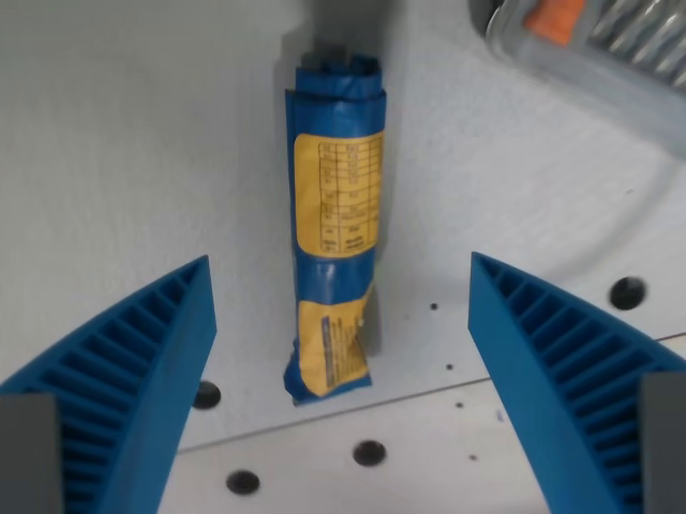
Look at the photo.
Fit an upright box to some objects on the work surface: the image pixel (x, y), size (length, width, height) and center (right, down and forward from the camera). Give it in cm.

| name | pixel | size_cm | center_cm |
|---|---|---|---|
| blue and yellow pouch | [336, 112] | [14.7, 3.8, 3.4] | [-0.5, -0.7, 27.2] |

